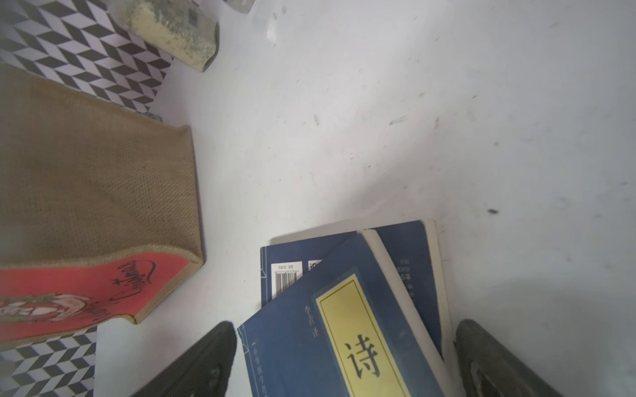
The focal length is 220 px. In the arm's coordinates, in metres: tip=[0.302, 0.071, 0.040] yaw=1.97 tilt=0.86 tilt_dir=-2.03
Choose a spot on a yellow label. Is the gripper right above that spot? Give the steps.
Yellow label: pixel (372, 375)
Where the gripper would land: (343, 323)
Error right in the image ≈ 0.014 m
Error up in the image ≈ -0.016 m
Image right, in the arm's axes = (cos(yaw), sin(yaw)) = (cos(1.97), sin(1.97)) = (-0.389, 0.921)
Image up, in the arm's axes = (-sin(yaw), cos(yaw)) = (-0.921, -0.389)
Move = error right · image right + error up · image up = 0.014 · (-0.389, 0.921) + (-0.016) · (-0.921, -0.389) = (0.009, 0.019) m
New position = tip + move = (0.302, 0.071) + (0.009, 0.019) = (0.311, 0.090) m
Length of the move = √(0.009² + 0.019²) = 0.021 m
Lined up (within 0.02 m)? 0.021 ≥ 0.02, so no
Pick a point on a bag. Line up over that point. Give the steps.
Bag: pixel (100, 230)
Where the gripper would land: (343, 323)
Error right in the image ≈ -0.204 m
Error up in the image ≈ 0.042 m
Image right, in the arm's axes = (cos(yaw), sin(yaw)) = (cos(1.97), sin(1.97)) = (-0.389, 0.921)
Image up, in the arm's axes = (-sin(yaw), cos(yaw)) = (-0.921, -0.389)
Move = error right · image right + error up · image up = -0.204 · (-0.389, 0.921) + 0.042 · (-0.921, -0.389) = (0.041, -0.204) m
New position = tip + move = (0.302, 0.071) + (0.041, -0.204) = (0.343, -0.133) m
Length of the move = √(0.041² + (-0.204)²) = 0.208 m
Lined up already (within 0.02 m)? 0.208 ≥ 0.02, so no
